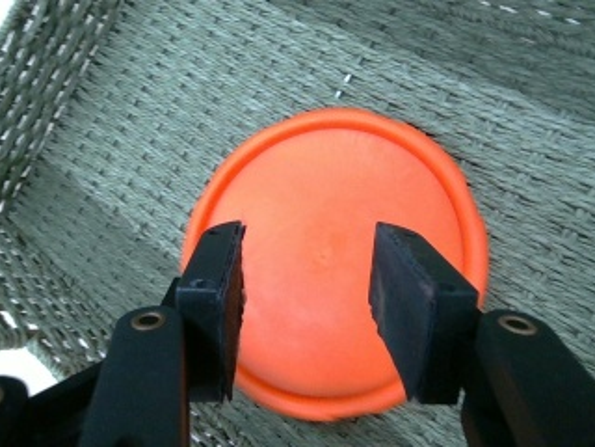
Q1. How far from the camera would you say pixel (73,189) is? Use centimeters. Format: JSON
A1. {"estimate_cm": 28.1}

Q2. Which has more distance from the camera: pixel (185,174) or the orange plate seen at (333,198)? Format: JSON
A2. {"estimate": "pixel (185,174)"}

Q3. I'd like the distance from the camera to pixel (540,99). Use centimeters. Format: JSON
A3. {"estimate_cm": 19.6}

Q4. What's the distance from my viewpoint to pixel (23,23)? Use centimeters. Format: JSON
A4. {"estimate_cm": 23.7}

